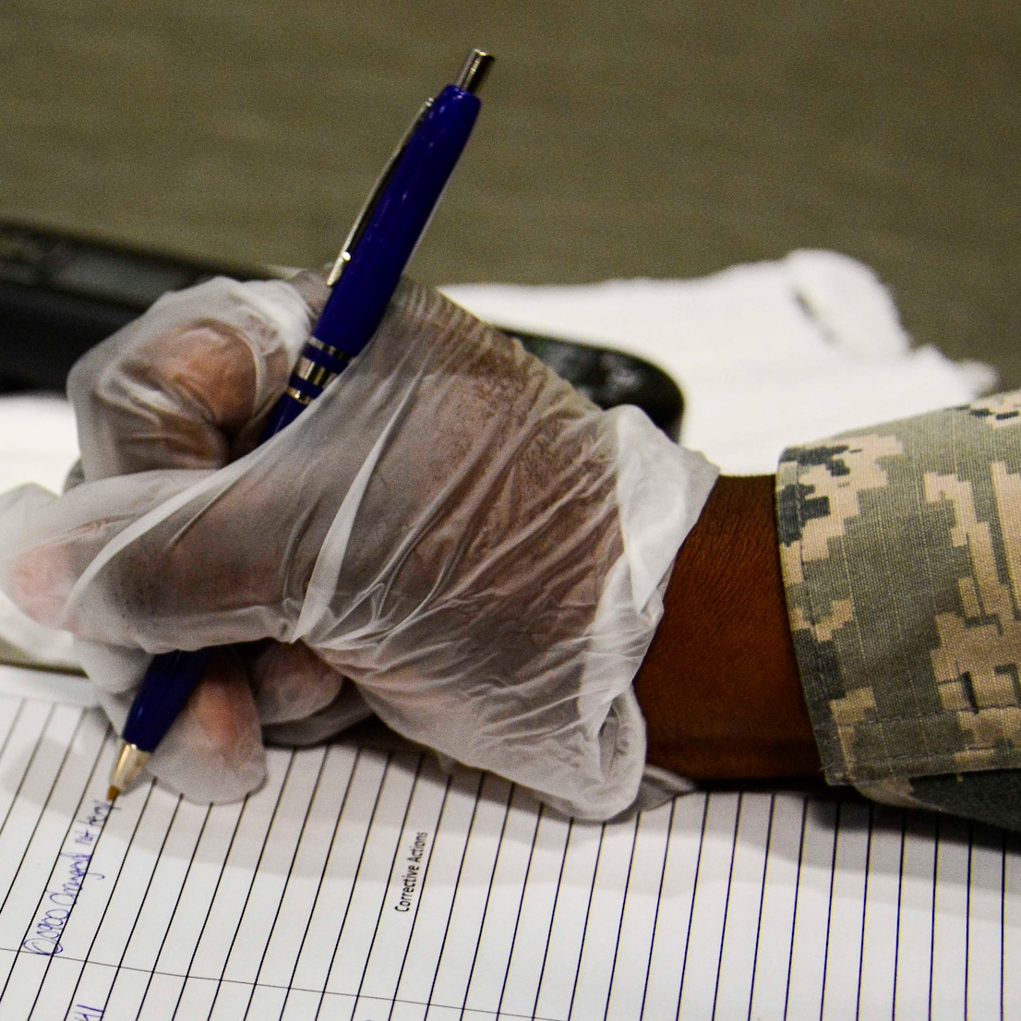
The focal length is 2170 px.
Question: Is the camera more than 70 cm away from the blue ballpoint pen?
Answer: nope

Question: Estimate depth: the white cloth towel. Use a full sentence.
Answer: The distance between the camera and the white cloth towel comes out to 50.2 cm.

Question: How far off is the spot at (607, 447) from whoever took this picture? Use a full sentence.
Answer: The depth of the spot at (607, 447) is 36.1 cm.

